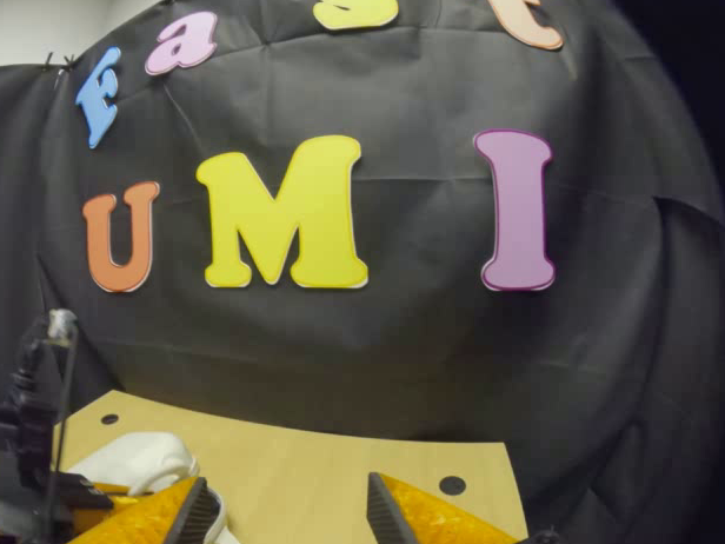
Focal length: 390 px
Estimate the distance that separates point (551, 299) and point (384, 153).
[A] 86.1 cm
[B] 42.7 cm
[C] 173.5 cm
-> [B] 42.7 cm
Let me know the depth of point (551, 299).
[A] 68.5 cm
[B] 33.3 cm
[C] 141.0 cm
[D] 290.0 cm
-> [A] 68.5 cm
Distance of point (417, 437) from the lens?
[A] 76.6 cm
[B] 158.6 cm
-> [A] 76.6 cm
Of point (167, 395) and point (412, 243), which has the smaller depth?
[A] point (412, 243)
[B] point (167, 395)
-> [A] point (412, 243)
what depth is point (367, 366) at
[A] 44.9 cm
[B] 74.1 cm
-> [B] 74.1 cm
